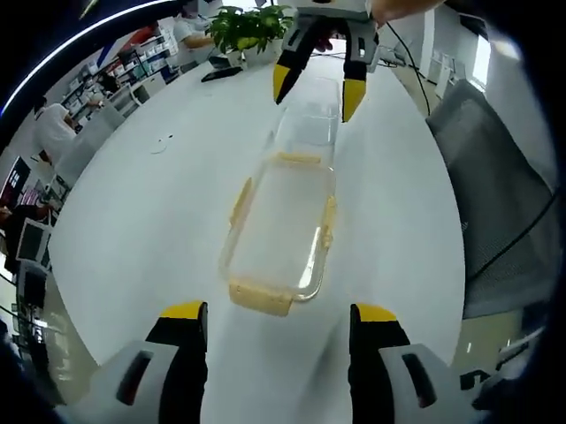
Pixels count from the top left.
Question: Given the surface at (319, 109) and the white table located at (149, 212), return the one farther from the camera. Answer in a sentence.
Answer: The surface at (319, 109) lies farther out.

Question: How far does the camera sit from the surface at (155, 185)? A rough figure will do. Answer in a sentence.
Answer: I'd say 280 mm.

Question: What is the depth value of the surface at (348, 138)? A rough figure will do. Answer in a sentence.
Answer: The depth is 275 mm.

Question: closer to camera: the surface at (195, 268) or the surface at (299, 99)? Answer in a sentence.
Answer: That would be the surface at (195, 268).

